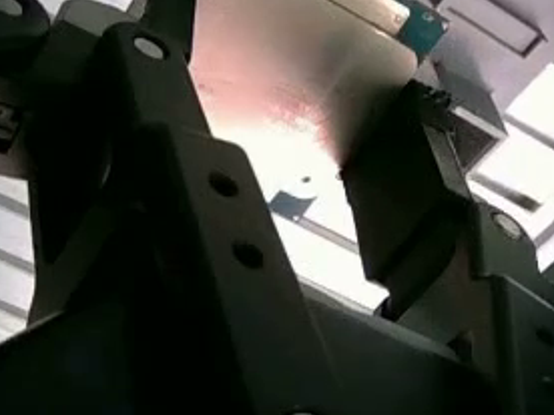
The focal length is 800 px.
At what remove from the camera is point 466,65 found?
0.401 metres

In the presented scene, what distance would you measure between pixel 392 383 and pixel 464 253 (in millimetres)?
37

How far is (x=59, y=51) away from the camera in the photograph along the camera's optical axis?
10.6 centimetres

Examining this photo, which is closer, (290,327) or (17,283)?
(290,327)

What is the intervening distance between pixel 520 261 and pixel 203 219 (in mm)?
55

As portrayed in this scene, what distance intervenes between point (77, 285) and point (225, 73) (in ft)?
0.199

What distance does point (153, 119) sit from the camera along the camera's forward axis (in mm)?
93

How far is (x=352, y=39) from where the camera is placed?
0.457 ft

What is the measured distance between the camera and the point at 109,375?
7.1 cm

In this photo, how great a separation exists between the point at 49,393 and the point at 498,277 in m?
0.061

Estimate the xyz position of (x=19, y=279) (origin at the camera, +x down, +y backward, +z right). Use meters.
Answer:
(0.045, -0.496, -0.161)

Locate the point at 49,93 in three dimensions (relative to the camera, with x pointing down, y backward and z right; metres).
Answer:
(-0.015, -0.102, -0.030)

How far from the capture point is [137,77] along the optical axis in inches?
3.89

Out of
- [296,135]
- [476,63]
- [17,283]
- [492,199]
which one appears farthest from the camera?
[17,283]

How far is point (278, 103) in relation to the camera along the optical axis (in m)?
0.146

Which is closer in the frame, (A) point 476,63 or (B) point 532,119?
(A) point 476,63

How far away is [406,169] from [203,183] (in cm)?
6.3

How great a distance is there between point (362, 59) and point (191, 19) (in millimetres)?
34

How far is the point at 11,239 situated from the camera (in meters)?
0.474

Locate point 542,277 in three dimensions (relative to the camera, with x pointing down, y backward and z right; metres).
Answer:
(0.010, -0.116, 0.037)

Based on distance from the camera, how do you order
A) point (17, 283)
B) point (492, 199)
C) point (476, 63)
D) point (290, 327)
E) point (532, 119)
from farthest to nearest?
point (17, 283)
point (492, 199)
point (532, 119)
point (476, 63)
point (290, 327)

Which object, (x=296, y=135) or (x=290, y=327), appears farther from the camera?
(x=296, y=135)

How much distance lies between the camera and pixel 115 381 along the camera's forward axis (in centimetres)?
7.1
